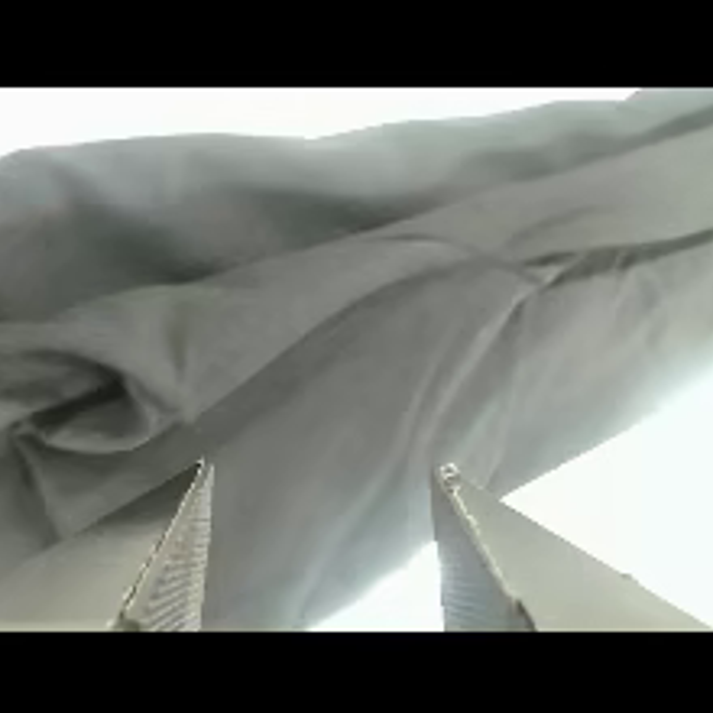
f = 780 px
What's the depth to the spot at <335, 115>? Give it in millimetres. No need to be exact. Digits only.
257
How far off is the spot at <209, 121> from whoever took this picture? Give it in millimetres. No need to be exact. Digits only.
230
For this image, determine the depth of the spot at <153, 121>. Give it in millimetres. No need to be exact. Digits only.
220
What's the depth of the spot at <384, 115> in this frame? Give it in millimetres. No need to be exact. Digits only.
269
